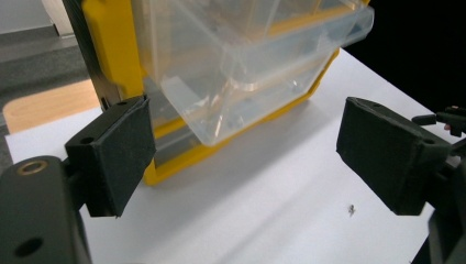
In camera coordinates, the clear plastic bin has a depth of 3.9 inches.
